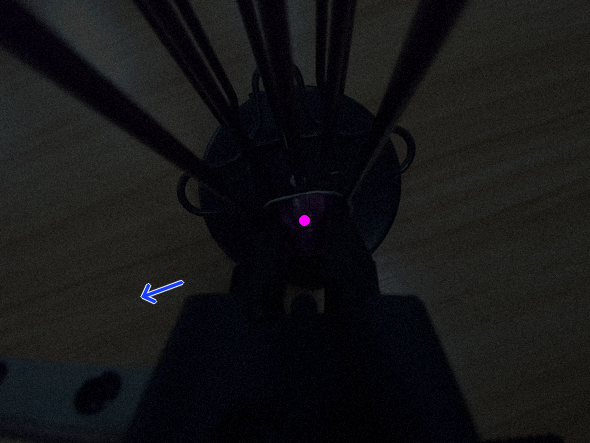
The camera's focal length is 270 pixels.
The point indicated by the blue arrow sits 155 millimetres from the camera.
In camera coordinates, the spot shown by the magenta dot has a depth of 107 millimetres.
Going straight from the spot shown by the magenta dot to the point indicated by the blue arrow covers 111 millimetres.
